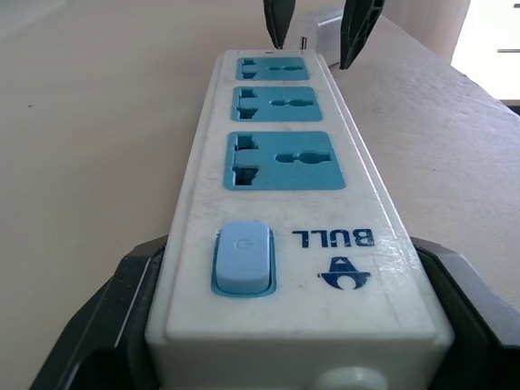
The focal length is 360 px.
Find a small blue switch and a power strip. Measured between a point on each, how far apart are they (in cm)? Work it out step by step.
Small blue switch: pixel (243, 259), depth ≈ 6.9 cm
Power strip: pixel (295, 304), depth ≈ 6.6 cm
Difference across the image ≈ 1.2 cm
Depth difference = 6.9 − 6.6 = 0.3 cm
Distance = √(difference across the image² + depth difference²) = √(1.2² + 0.3²) = 1.2 cm
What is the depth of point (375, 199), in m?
0.088
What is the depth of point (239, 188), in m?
0.092
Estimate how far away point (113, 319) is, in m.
0.061
